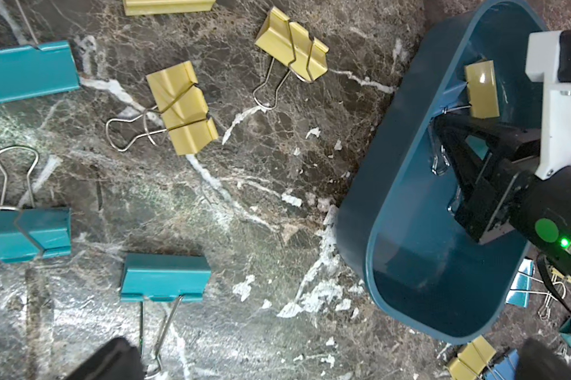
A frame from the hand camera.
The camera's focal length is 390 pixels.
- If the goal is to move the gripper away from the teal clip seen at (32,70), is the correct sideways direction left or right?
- right
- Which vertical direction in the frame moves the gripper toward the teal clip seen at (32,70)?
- up
